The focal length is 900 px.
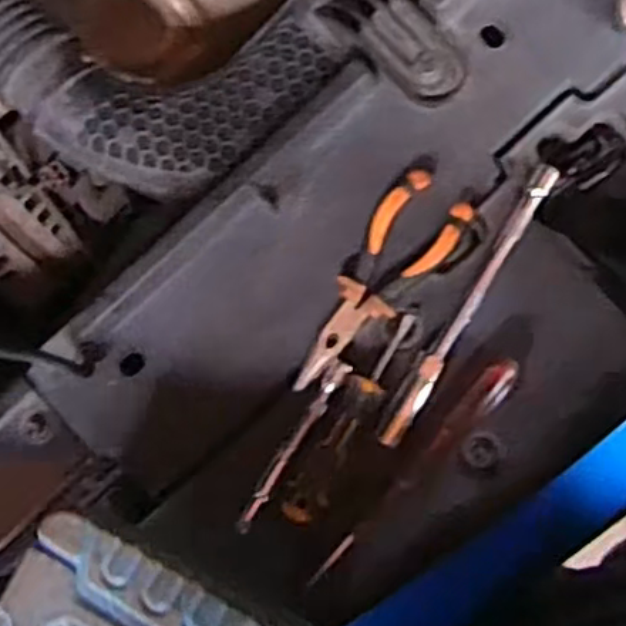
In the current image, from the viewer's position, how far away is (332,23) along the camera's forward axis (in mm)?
628

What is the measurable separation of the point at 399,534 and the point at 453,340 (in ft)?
0.418

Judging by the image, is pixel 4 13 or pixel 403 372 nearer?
pixel 403 372

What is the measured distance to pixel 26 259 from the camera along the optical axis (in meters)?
0.786

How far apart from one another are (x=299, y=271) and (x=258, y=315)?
3.9 centimetres

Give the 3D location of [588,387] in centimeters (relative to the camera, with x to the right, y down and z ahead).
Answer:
(17.5, 4.8, 57.0)

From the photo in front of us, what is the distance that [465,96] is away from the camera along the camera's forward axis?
0.586 meters

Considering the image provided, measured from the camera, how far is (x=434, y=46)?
0.580 m

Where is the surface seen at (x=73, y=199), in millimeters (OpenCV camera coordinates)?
(-203, -94, 772)

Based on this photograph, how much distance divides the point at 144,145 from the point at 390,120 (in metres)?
0.171

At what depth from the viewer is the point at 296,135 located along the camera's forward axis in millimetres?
587

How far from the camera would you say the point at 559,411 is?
57.0 cm

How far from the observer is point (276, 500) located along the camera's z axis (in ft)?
1.857

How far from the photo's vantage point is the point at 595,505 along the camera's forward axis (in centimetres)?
56.0

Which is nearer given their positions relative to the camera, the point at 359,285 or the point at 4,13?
the point at 359,285

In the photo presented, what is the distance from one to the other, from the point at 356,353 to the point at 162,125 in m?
0.207

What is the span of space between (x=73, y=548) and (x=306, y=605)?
0.158 m

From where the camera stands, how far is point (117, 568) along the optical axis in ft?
1.565

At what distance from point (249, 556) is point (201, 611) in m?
0.121

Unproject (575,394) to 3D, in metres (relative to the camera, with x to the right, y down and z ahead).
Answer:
(0.167, 0.053, 0.570)
